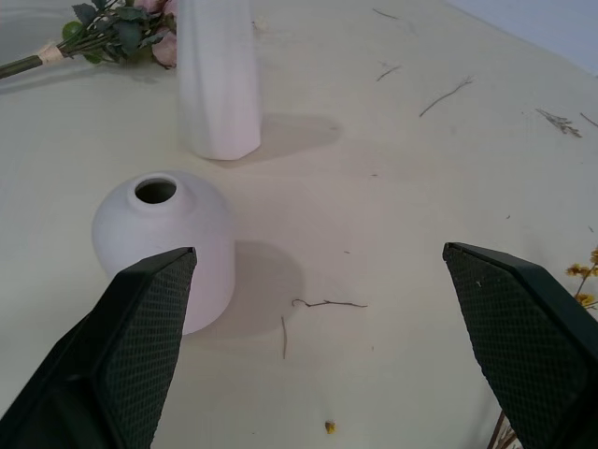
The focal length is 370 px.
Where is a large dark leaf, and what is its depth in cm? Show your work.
Position in the image: (129, 30)
Opposite edges: (126, 22), (135, 51)
Size in the image = √((135 - 126)² + (51 - 22)²) = 30 px
Real size ≈ 2.9 cm
Depth = focal length · real size / size in the image = 370 · 2.9 / 30 = 35.8 cm
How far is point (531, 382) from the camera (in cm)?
6.7
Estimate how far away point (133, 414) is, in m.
0.064
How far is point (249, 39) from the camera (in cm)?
27.3
